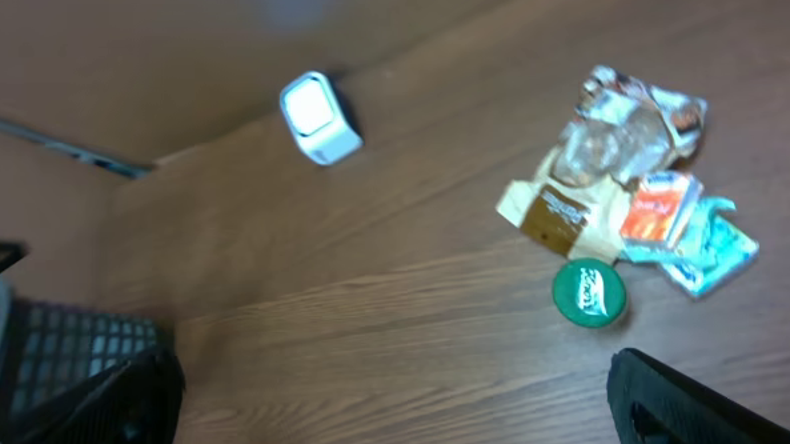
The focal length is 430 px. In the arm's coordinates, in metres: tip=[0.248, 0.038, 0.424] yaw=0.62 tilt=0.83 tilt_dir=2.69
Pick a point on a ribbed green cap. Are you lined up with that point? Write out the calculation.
Ribbed green cap: at (589, 291)
Where the gripper would land if lowered straight down: (591, 341)
Offset right in the picture ≈ 0.010 m
Offset up in the picture ≈ 0.047 m
Picture right, in the arm's axes = (cos(yaw), sin(yaw)) = (cos(0.62), sin(0.62)) = (0.814, 0.581)
Picture up, in the arm's axes = (-sin(yaw), cos(yaw)) = (-0.581, 0.814)
Move = offset right × picture right + offset up × picture up = 0.010 × (0.814, 0.581) + 0.047 × (-0.581, 0.814) = (-0.019, 0.044) m
Goal = tip + move = (0.248, 0.038) + (-0.019, 0.044) = (0.229, 0.082) m
Distance to move = √((-0.019)² + 0.044²) = 0.048 m
Lined up (within 0.02 m)? 0.048 ≥ 0.02, so no
